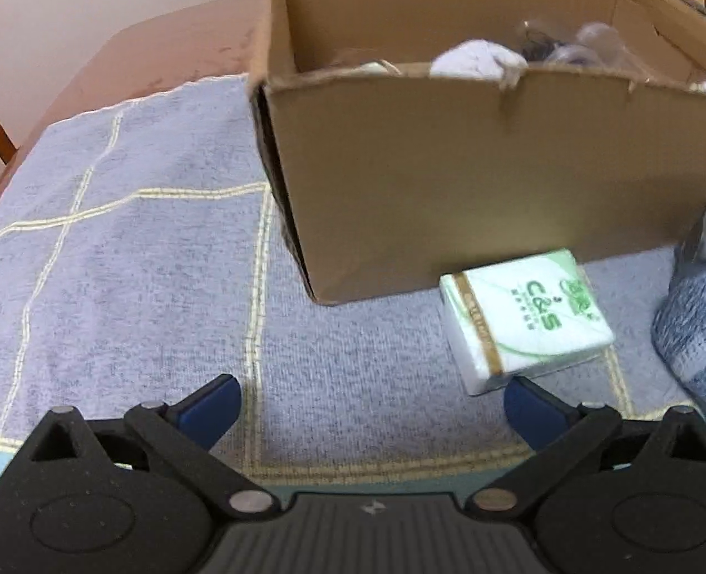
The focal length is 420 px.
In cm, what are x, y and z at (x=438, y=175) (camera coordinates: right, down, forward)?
(2.5, -3.3, 11.9)

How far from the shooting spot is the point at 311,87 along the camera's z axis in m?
0.093

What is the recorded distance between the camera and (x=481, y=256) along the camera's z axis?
0.162 m

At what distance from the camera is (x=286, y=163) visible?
0.372ft

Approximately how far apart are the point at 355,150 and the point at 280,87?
0.091ft

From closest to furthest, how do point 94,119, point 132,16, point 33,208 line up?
point 33,208, point 94,119, point 132,16

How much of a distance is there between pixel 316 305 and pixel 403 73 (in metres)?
0.112

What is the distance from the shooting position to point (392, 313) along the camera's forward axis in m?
0.176

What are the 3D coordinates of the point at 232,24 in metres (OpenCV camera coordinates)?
(-0.146, -0.308, 0.406)

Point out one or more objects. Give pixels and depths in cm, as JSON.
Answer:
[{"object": "cardboard box", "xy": [517, 185], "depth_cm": 12.5}]

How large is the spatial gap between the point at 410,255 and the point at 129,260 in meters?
0.150

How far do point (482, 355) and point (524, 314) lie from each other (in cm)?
2.5

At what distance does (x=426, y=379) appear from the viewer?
0.159 m

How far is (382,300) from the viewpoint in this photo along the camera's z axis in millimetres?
180

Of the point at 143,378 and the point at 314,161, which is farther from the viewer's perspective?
the point at 143,378

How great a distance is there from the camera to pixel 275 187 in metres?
0.121

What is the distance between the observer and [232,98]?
0.286m
